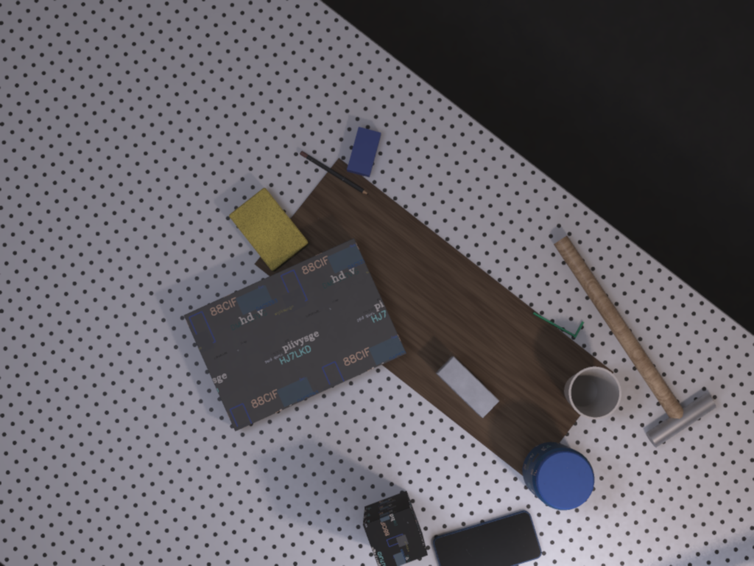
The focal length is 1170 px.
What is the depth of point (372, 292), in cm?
175.1
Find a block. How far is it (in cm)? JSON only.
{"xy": [467, 387], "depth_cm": 173.8}
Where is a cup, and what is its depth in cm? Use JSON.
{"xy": [593, 393], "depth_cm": 178.7}
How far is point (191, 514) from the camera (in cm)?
178.2
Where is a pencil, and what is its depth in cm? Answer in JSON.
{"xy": [333, 172], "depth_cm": 180.8}
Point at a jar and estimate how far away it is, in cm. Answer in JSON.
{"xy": [558, 475], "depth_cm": 164.3}
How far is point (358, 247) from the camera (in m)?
1.755
